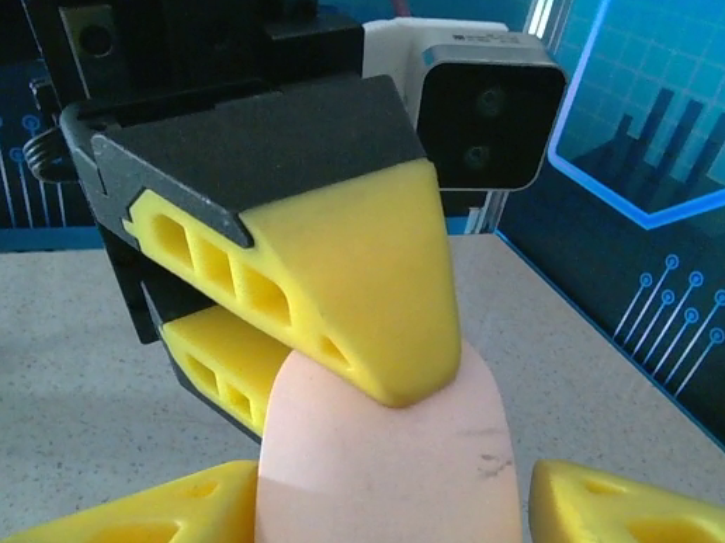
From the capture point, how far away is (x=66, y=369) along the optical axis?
51.5cm

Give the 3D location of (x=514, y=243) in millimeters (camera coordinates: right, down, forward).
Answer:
(258, -47, 920)

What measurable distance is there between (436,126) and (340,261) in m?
0.08

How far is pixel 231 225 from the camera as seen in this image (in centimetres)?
8.5

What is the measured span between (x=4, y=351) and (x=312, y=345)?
1.783 ft

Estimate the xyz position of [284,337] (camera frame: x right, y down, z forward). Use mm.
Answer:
(-13, 11, 94)

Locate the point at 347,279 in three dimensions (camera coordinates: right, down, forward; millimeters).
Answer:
(-2, 1, 85)

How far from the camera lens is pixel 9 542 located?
0.07m

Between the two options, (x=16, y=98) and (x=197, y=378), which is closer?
(x=197, y=378)

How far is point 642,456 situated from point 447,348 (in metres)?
0.55

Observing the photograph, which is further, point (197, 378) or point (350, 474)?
point (197, 378)

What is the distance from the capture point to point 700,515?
66mm

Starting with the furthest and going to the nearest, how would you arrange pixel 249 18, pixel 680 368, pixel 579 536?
pixel 680 368 → pixel 249 18 → pixel 579 536

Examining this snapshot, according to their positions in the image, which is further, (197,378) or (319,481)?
(197,378)

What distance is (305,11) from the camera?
130 millimetres

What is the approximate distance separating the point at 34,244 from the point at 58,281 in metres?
0.12

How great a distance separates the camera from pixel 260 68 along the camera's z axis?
0.418ft

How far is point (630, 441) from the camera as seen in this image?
21.66 inches

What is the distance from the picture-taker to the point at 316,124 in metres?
0.10

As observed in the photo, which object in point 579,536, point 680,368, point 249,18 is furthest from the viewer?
point 680,368

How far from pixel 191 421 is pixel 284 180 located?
444mm

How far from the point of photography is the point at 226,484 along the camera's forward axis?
80 millimetres

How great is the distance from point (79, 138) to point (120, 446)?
1.345ft
